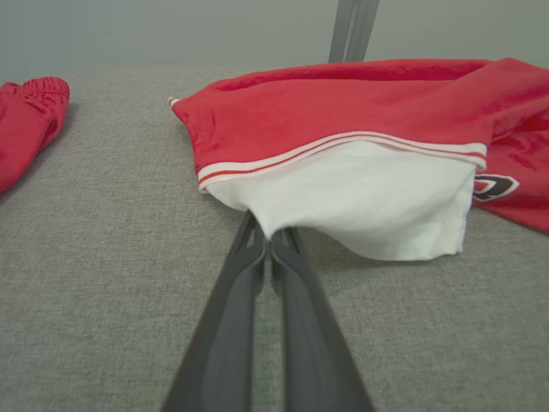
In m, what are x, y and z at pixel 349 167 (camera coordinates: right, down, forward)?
(0.035, -0.018, 0.134)

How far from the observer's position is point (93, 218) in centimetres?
15.4

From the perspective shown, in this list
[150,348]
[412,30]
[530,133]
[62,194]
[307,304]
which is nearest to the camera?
[307,304]

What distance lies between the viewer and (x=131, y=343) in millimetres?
116

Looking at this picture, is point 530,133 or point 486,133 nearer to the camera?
point 486,133

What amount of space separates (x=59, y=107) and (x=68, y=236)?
0.400ft

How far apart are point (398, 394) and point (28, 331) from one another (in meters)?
0.158

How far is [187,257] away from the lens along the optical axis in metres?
0.142

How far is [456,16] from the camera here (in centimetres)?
56.4

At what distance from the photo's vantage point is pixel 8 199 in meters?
0.161

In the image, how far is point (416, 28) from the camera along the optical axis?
57.6cm

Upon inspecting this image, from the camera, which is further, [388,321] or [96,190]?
[96,190]

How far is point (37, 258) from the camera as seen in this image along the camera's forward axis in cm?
13.7

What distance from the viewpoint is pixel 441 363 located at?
0.119 meters

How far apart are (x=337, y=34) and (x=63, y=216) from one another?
61.7cm

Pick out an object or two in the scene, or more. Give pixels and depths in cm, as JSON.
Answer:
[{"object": "grey worktop", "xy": [94, 257], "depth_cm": 13.9}, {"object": "garment", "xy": [350, 109], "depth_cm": 19.5}]

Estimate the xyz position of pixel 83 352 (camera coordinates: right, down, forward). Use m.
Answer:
(-0.080, 0.062, 0.113)

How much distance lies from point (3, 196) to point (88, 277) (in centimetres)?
9.6
